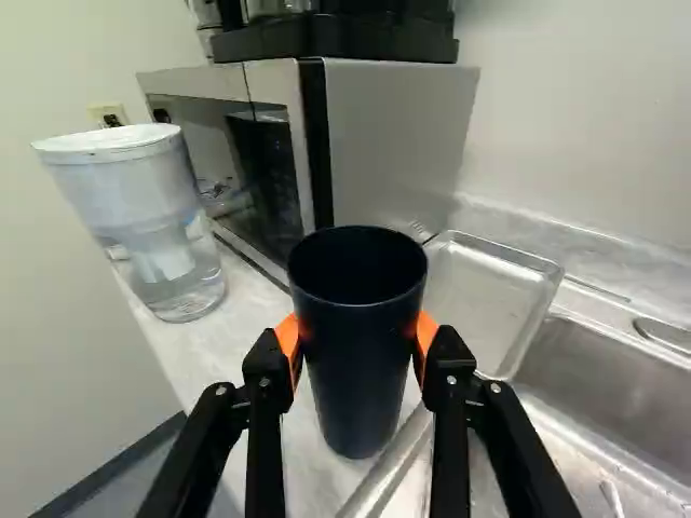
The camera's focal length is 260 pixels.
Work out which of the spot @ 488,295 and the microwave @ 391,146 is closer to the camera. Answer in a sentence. It's the microwave.
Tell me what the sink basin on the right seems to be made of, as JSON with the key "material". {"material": "metal"}
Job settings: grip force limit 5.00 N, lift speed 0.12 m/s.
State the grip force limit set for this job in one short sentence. The grip force limit is 5.00 N.
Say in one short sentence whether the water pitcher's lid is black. No, the pitcher's lid is white.
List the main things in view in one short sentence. In view are a dark cup held by a gripper, a water filter pitcher, a microwave, a clear tray, a countertop and a sink.
